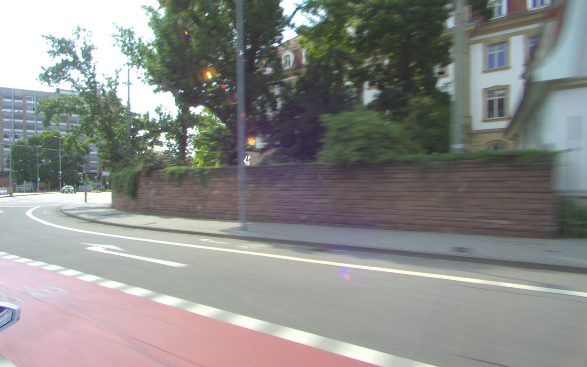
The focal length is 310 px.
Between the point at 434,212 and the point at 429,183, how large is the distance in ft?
3.03

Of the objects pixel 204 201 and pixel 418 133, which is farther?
pixel 204 201

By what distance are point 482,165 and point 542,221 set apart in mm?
2074

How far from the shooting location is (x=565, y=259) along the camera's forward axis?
6485mm

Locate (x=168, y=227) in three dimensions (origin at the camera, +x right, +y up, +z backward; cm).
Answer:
(-510, -170, -1253)

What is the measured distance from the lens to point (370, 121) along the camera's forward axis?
11095 millimetres

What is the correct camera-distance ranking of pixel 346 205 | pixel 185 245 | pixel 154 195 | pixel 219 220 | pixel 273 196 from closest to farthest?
pixel 185 245 < pixel 346 205 < pixel 273 196 < pixel 219 220 < pixel 154 195

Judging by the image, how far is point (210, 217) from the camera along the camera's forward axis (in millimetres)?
14898

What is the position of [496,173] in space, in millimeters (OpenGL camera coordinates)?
(5951, 280, -9055)

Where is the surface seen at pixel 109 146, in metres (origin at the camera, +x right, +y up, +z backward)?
(-17.18, 3.27, -28.77)

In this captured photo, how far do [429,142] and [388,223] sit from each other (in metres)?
5.18

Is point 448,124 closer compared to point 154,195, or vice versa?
point 448,124

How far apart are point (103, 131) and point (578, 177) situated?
33521 mm

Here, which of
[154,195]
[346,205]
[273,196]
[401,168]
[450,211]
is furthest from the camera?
[154,195]

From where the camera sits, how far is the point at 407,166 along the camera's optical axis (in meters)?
10.3

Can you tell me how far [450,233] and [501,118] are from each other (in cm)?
2373

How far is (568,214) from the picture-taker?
858cm

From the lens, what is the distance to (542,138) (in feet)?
36.4

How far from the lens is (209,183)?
14.9m

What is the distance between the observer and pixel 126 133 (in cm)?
2778

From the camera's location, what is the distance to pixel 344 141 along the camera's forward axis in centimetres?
1176

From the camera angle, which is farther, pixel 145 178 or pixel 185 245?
pixel 145 178

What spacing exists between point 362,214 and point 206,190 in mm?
7844
